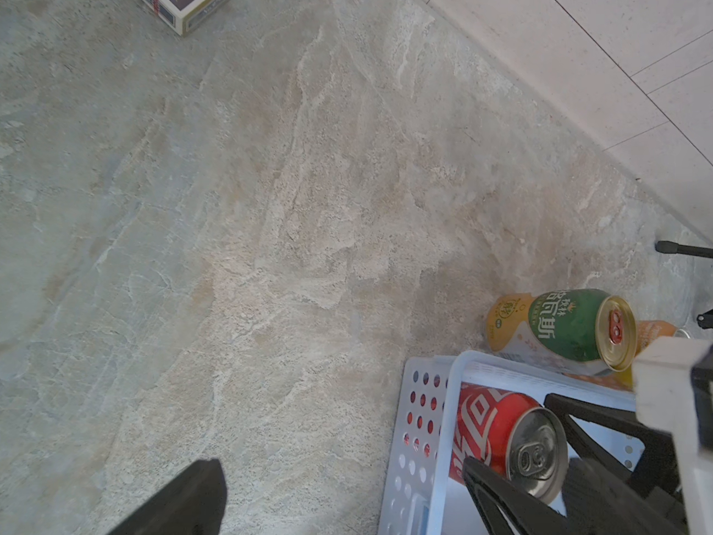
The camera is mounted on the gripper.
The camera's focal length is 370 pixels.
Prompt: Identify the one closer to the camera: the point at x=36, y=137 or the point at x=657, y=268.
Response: point at x=36, y=137

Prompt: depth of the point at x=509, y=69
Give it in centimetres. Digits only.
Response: 42.5

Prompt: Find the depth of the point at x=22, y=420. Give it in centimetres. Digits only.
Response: 21.2

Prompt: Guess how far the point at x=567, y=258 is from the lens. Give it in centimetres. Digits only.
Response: 41.3

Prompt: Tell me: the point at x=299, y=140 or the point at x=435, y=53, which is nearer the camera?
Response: point at x=299, y=140

